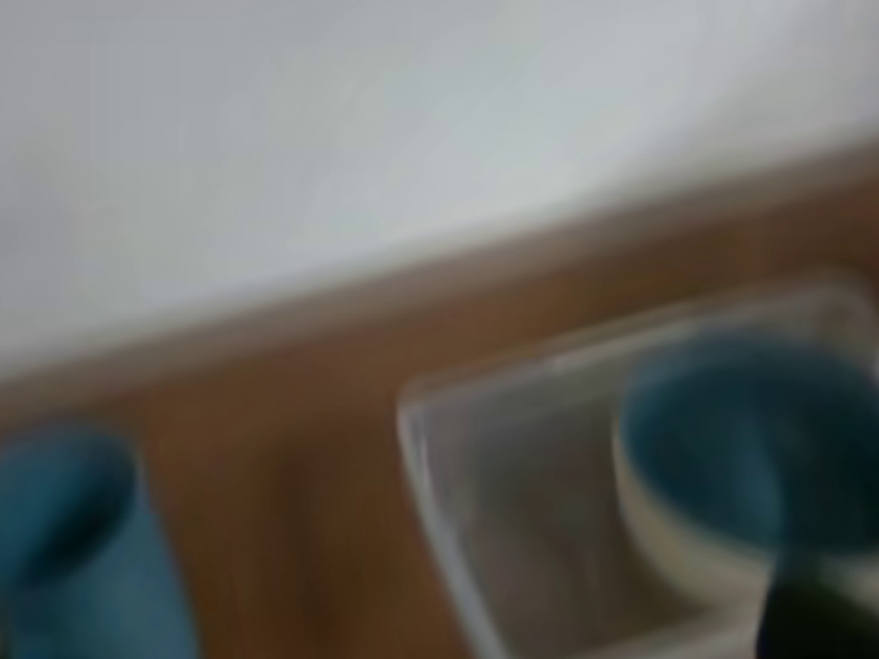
What lateral offset separates the container at [598, 647] from the gripper's fingertips?
A. right 0.124 m B. left 0.124 m
Answer: A. right 0.124 m
What lateral offset separates the cup at [50, 527] from the gripper's fingertips?
A. left 0.174 m B. right 0.174 m
Answer: A. left 0.174 m
how far till the fingertips are even with the cup at [50, 527]
A. 0.089 m B. 0.252 m C. 0.425 m D. 0.150 m
Answer: B. 0.252 m
Up or down relative to the camera picture to get the arm pointing at the container at [598, 647]?
A. up B. down
Answer: B. down
Along the approach direction, how far must the gripper still advance to reach the container at [598, 647]?
A. 0.152 m B. 0.087 m C. 0.264 m
Answer: C. 0.264 m
